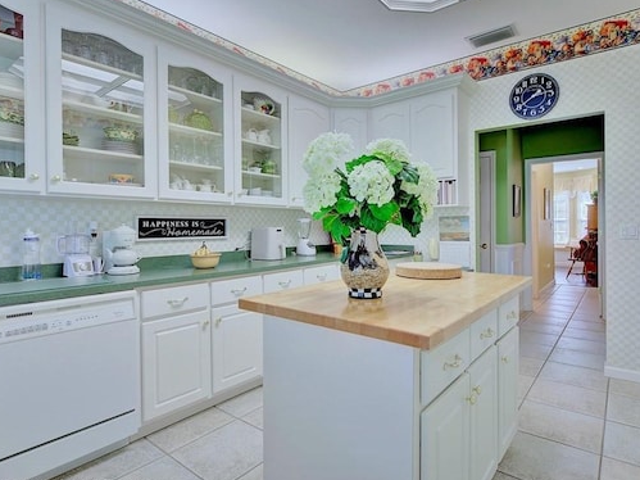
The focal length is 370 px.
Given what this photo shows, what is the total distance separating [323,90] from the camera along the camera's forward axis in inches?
161

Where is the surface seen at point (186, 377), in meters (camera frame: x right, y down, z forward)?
(-0.82, 0.85, 2.37)

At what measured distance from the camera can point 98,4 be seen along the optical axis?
219 cm

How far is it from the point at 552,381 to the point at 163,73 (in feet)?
11.8

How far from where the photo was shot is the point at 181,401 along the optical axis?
236cm

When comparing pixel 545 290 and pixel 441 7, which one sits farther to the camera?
pixel 545 290

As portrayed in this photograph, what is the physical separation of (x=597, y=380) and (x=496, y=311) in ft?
6.43

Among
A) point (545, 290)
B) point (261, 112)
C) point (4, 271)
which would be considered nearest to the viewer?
point (4, 271)

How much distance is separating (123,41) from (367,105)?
7.77ft

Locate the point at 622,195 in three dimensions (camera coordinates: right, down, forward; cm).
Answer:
(237, -35, 279)

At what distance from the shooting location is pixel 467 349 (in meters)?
1.34

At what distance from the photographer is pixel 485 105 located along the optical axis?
350cm

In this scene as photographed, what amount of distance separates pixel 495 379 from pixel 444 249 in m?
2.32

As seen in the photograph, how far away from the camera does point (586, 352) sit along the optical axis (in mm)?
3379

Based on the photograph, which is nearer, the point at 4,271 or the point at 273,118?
the point at 4,271

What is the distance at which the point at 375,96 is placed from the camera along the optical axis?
3.83 meters

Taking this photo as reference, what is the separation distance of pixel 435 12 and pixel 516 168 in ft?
9.69

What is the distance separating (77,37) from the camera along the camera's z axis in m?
2.20

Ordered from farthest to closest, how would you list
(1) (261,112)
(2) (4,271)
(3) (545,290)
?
(3) (545,290), (1) (261,112), (2) (4,271)

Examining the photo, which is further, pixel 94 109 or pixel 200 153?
pixel 200 153

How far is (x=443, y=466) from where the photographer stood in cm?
116

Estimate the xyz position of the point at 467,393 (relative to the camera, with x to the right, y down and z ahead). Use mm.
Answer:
(531, 548, 1332)

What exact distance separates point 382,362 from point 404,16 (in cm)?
275
